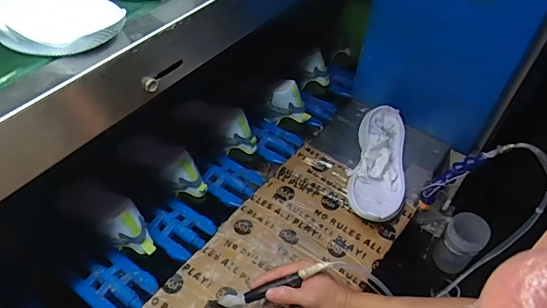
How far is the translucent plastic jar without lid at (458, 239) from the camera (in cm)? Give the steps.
Edges: (482, 218), (436, 266)
True size ≈ 13.1 cm
Size in pixels = √((482 − 436)² + (266 − 218)²) = 66 px
Focal length ≈ 430 px
Depth = focal length × true size ÷ size in pixels = 430 × 13.1 ÷ 66 = 85.3 cm
